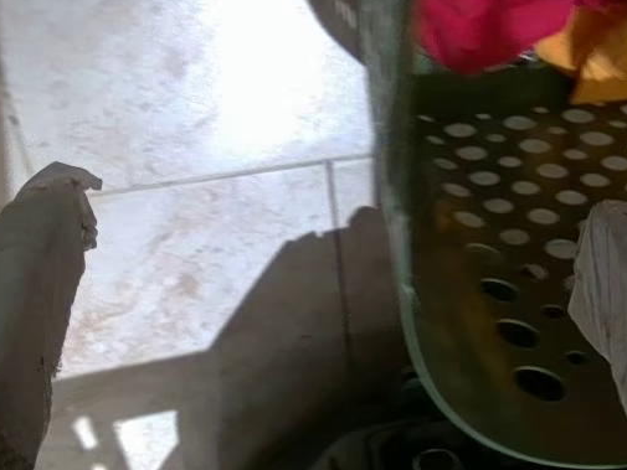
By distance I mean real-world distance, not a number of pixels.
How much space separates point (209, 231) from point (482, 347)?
34.2cm

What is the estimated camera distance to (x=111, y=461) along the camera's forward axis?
2.183 ft

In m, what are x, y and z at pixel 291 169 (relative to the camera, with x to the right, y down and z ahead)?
(-0.019, -0.050, 0.610)

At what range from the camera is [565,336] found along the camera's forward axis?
12.92 inches

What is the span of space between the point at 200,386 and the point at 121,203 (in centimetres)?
16.1

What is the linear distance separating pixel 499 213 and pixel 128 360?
0.35 metres

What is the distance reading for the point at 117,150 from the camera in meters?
0.59

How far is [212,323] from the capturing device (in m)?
0.64

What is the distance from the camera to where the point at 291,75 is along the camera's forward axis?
569 millimetres

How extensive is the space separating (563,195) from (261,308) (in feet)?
0.93

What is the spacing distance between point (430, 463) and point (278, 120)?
280mm

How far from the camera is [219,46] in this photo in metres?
0.56

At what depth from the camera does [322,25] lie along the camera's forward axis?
54.8 cm

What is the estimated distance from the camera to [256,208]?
0.62 metres

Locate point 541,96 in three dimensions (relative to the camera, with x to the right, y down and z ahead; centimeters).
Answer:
(14.2, -8.8, 52.0)

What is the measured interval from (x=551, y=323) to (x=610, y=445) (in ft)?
0.22

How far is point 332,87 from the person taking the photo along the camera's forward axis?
1.882 feet

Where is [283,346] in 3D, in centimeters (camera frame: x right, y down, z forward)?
(-2.6, 8.9, 64.2)
